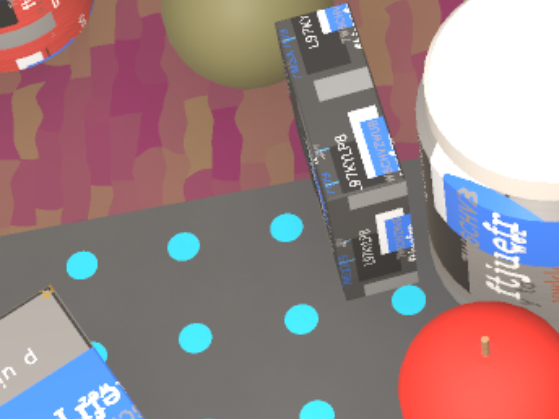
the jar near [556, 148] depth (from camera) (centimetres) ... 58.4
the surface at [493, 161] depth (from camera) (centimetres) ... 58.4
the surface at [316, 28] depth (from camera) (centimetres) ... 66.3
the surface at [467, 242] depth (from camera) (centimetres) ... 62.8
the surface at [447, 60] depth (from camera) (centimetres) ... 60.6
